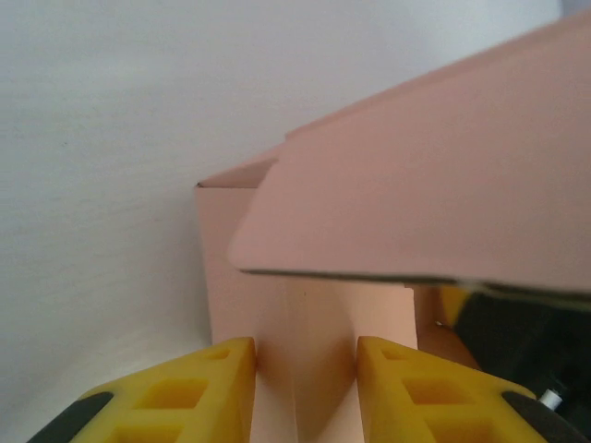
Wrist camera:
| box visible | yes |
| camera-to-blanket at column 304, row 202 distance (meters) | blanket not found |
